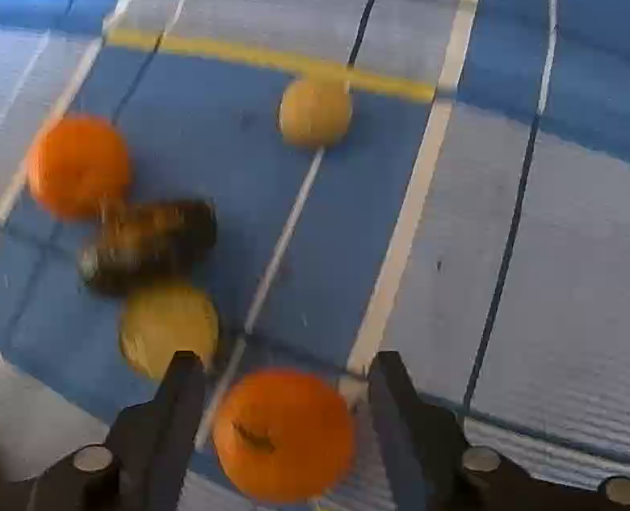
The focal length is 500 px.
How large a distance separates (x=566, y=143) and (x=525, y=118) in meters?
0.019

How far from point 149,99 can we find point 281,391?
14.4 centimetres

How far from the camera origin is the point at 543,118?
0.171 m

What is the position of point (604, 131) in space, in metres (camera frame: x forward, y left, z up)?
(0.166, -0.114, 0.047)

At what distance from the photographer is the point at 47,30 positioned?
0.231 m

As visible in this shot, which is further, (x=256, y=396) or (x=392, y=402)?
(x=256, y=396)

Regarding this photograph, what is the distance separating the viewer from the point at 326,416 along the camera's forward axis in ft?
0.415

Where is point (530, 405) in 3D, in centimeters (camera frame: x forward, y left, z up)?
(14.3, -6.9, -4.8)

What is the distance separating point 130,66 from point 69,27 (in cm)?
6.2

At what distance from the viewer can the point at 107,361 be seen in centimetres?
16.9

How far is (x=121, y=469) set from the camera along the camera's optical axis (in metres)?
0.075

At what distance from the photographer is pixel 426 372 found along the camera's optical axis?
152 mm

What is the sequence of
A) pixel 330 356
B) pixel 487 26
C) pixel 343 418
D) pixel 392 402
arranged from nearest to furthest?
pixel 392 402, pixel 343 418, pixel 330 356, pixel 487 26

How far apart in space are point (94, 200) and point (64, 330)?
53 millimetres

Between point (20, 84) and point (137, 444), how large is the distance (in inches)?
8.91

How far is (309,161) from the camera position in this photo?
7.18 inches

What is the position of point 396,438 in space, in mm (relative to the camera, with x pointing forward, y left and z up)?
(92, -16, -36)

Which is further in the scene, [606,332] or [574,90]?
[574,90]

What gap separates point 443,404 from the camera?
0.485 ft

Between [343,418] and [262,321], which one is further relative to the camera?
[262,321]

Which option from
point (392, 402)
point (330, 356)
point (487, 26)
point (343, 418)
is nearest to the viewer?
point (392, 402)

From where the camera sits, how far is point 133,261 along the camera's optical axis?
13.7 centimetres

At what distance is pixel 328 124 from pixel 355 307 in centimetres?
6.5
